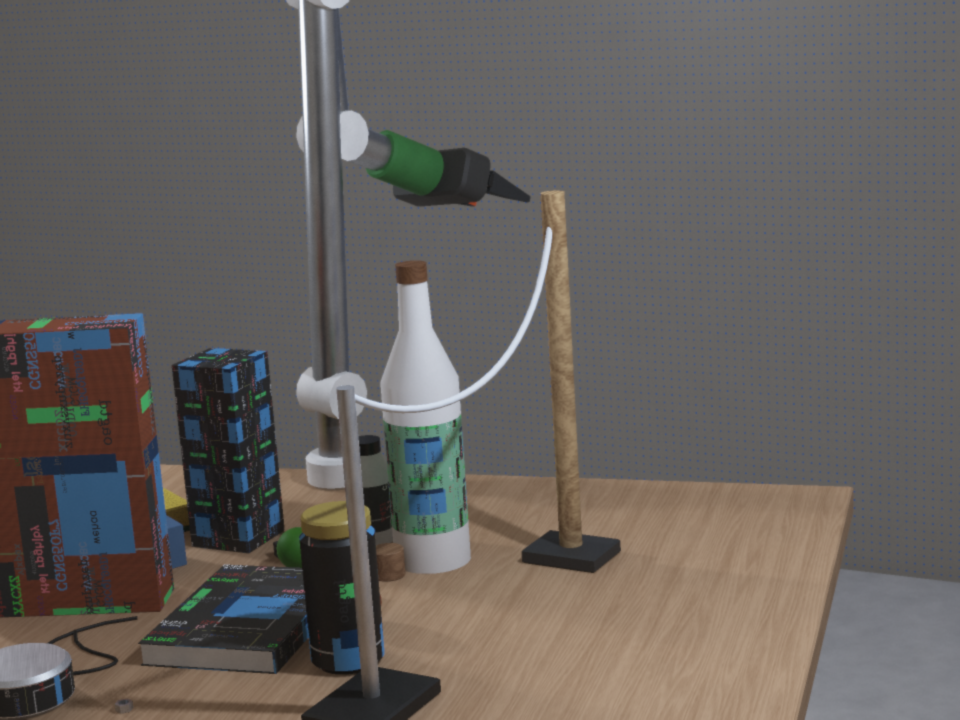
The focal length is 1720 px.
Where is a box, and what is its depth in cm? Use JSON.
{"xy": [228, 449], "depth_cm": 174.2}
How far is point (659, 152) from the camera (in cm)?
388.3
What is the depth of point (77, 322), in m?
1.59
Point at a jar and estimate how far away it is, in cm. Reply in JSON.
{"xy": [335, 588], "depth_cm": 144.1}
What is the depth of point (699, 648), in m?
1.47
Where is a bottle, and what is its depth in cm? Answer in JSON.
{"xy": [424, 438], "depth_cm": 164.5}
